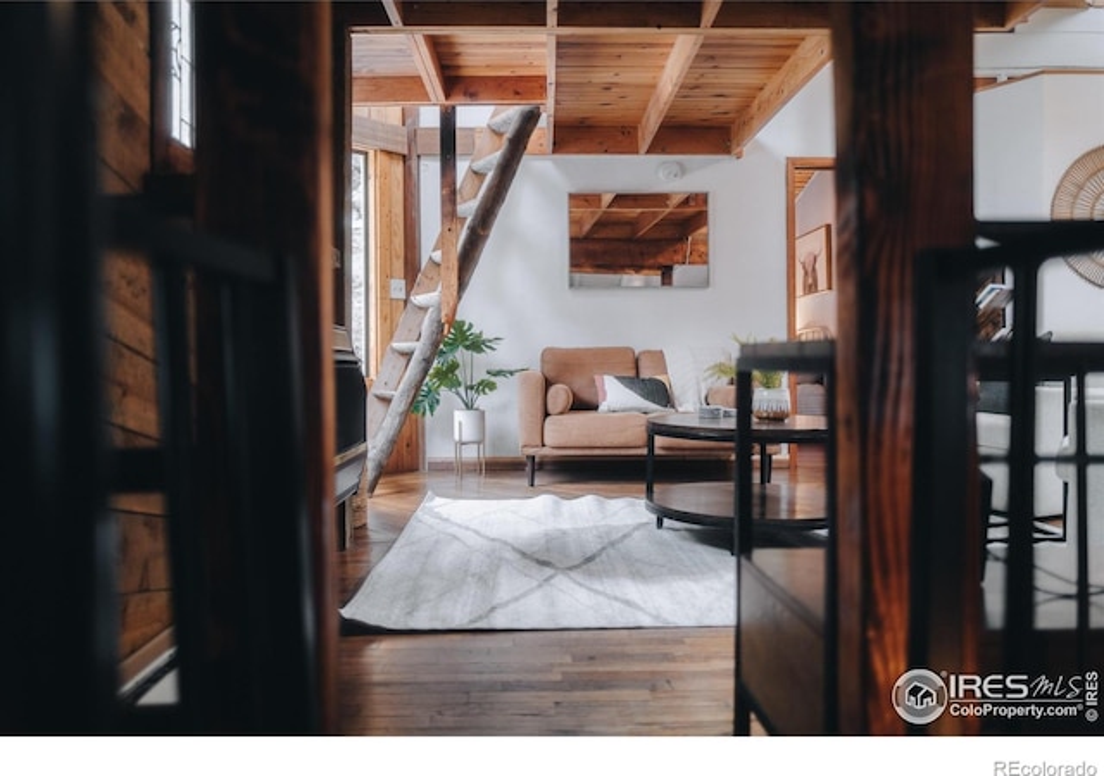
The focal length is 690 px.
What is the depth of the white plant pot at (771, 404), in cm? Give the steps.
Edges: (752, 404), (790, 404)
Actual span ~ 18.4 cm
Span in the image = 790 - 752 = 38 px
Distance from the camera = focal length * actual span / span in the image = 690 * 18.4 / 38 = 334.1 cm
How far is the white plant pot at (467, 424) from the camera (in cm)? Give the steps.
Edges: (468, 409), (468, 444)
Actual span ~ 23.5 cm
Span in the image = 444 - 409 = 35 px
Distance from the camera = focal length * actual span / span in the image = 690 * 23.5 / 35 = 463.3 cm
